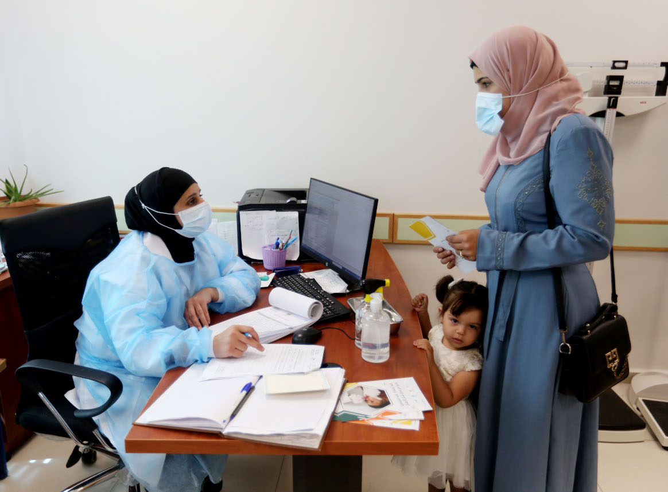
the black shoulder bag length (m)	0.6
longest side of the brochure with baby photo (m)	0.2
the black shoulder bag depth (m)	1.4
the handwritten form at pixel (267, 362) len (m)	0.3
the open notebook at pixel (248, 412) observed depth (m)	1.2
